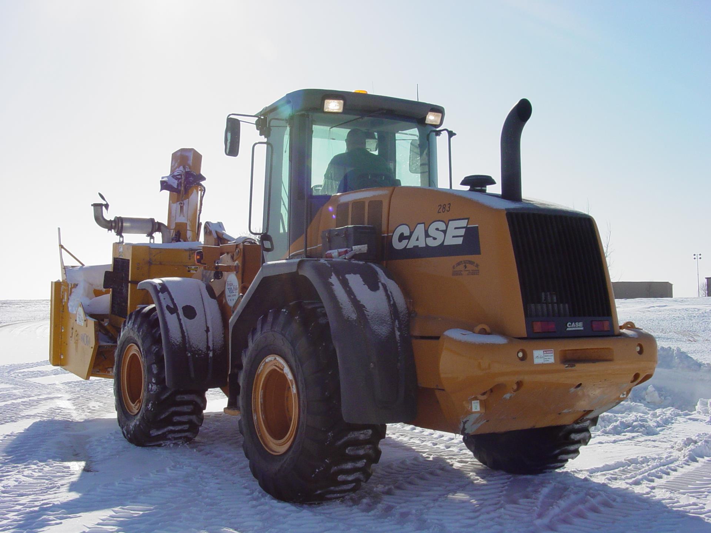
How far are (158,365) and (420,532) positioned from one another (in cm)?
308

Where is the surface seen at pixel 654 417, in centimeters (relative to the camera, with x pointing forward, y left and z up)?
(699, -314, -159)

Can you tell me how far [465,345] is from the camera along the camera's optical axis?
3.65m

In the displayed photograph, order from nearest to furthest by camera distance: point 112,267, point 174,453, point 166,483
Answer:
point 166,483 → point 174,453 → point 112,267

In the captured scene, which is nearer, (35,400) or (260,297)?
(260,297)

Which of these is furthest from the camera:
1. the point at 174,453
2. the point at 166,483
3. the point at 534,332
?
the point at 174,453

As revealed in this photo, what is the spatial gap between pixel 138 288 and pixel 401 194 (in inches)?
121

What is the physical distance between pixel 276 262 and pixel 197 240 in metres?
5.26

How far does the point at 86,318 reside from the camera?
8047mm

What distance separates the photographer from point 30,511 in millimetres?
4000

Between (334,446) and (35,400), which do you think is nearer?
(334,446)

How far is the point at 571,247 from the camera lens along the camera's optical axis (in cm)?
421

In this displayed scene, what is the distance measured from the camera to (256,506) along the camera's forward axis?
4.14m

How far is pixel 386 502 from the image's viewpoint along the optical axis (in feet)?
13.9

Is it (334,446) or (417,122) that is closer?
(334,446)

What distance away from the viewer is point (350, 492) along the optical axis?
414cm

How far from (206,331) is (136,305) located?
7.37 feet

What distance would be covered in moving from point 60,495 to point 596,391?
3.50m

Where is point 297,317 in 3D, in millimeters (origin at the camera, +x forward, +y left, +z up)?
(4230, 367, -322)

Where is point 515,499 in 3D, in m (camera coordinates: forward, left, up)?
(4.34, -1.05, -1.52)

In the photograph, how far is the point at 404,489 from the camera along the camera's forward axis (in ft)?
15.0

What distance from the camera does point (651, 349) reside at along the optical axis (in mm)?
4125

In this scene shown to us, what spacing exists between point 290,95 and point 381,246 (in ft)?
5.23
